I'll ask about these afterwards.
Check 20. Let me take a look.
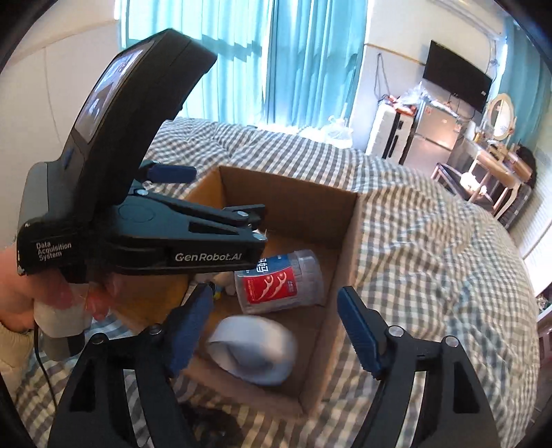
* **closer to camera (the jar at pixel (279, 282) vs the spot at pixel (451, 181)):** jar at pixel (279, 282)
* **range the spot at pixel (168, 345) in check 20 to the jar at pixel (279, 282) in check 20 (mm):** 150
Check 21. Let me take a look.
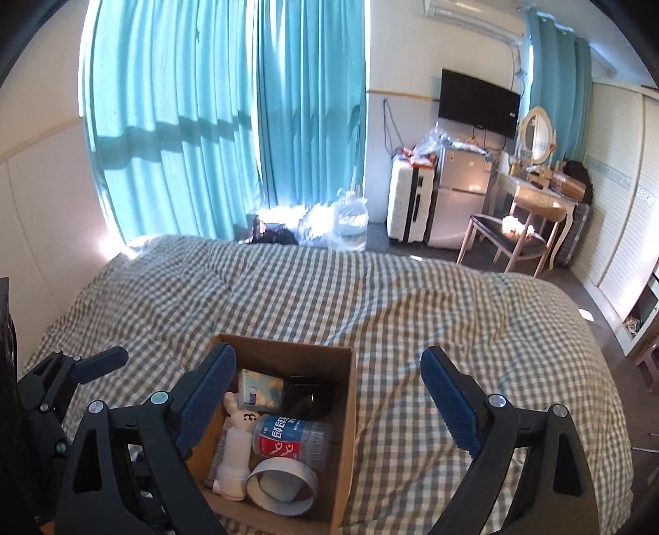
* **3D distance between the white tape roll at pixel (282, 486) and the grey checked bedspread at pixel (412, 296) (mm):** 388
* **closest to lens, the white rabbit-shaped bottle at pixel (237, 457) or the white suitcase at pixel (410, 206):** white rabbit-shaped bottle
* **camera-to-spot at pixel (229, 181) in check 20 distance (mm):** 278
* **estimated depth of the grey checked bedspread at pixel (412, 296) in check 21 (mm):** 466
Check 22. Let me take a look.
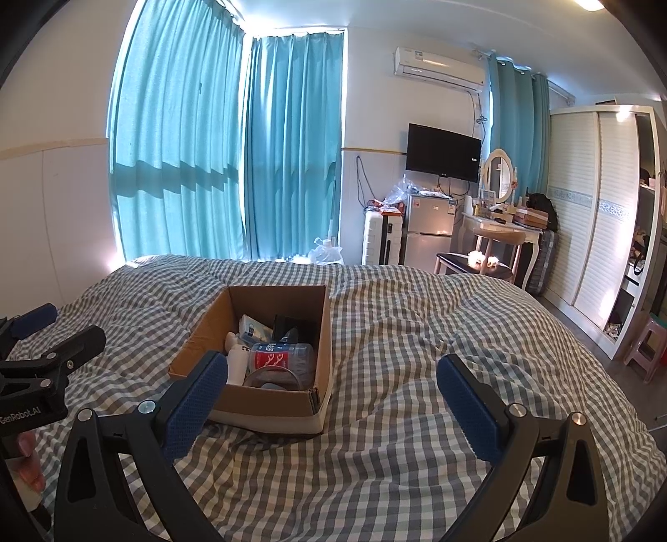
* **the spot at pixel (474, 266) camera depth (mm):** 1564
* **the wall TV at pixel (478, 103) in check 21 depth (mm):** 1402
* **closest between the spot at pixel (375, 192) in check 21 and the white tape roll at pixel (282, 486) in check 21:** white tape roll at pixel (282, 486) in check 21
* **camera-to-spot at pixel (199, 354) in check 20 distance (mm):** 210
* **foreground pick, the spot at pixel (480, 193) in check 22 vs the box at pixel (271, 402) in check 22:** box at pixel (271, 402) in check 22
